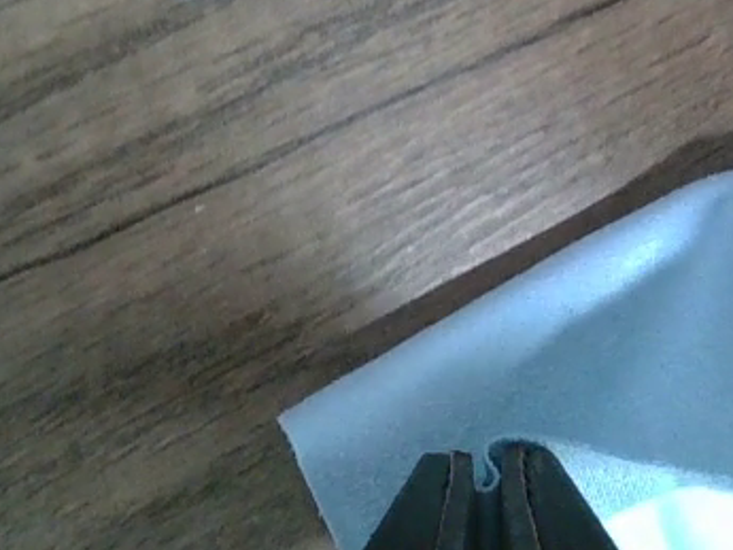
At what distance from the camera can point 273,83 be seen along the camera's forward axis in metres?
0.10

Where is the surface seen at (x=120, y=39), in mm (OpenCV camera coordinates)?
(-27, -26, 95)

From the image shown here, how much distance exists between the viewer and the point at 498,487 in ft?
0.29

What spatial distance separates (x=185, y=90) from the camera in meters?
0.10

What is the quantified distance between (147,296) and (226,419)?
1.8cm

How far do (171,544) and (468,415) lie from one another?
0.04m

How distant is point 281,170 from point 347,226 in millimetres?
11

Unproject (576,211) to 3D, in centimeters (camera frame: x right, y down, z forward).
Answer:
(2.9, -0.9, 11.2)

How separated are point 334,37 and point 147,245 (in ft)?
0.11

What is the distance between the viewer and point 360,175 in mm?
104

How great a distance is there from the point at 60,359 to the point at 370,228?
39 mm

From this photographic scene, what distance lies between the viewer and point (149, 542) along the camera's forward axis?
10.8 centimetres

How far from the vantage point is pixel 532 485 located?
8.1 cm

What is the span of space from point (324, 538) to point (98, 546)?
0.089 ft

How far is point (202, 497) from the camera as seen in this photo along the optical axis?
0.357ft

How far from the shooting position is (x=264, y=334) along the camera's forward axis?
4.17 inches

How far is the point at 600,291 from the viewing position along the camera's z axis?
109 millimetres

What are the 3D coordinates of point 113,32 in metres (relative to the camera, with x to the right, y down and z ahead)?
(-0.028, -0.027, 0.095)
